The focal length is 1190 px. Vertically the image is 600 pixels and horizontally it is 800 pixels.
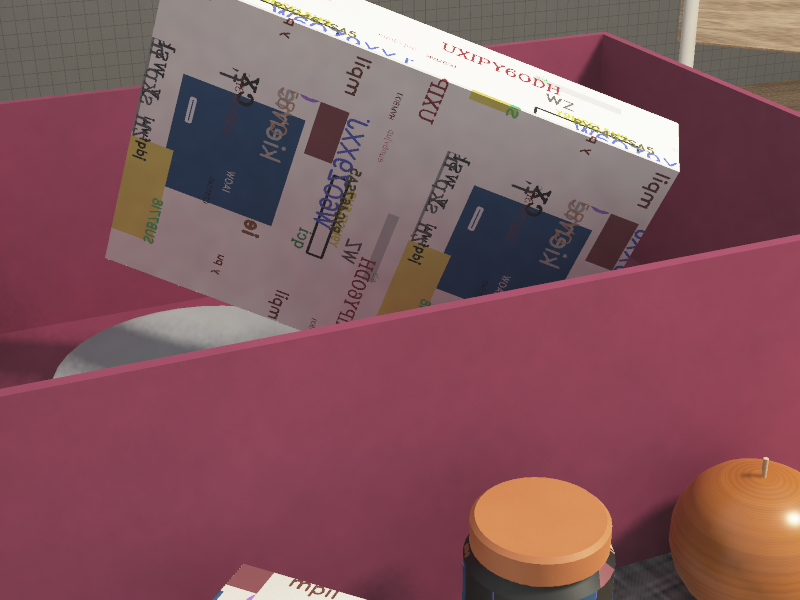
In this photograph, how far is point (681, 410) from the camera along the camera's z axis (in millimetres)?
588

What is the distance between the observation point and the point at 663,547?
625 millimetres

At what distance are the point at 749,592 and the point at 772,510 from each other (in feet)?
0.128

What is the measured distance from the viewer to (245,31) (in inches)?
24.21

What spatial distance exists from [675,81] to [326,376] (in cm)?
46.9

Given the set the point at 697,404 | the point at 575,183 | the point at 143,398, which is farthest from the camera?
the point at 575,183

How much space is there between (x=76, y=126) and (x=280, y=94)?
239 millimetres

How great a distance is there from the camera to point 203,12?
612mm

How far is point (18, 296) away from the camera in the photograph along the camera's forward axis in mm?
847

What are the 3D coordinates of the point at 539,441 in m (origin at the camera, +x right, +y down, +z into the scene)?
(0.066, 0.067, 0.561)

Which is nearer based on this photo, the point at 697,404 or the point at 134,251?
the point at 697,404

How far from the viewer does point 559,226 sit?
65.4 cm

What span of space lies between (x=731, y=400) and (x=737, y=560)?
0.295ft

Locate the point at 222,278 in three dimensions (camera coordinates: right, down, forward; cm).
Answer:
(-10.7, -1.3, 71.9)

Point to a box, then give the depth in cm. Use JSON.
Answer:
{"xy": [371, 164], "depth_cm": 65.1}

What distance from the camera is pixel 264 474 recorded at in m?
0.509

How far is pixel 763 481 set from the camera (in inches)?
21.96

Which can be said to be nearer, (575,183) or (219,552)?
(219,552)
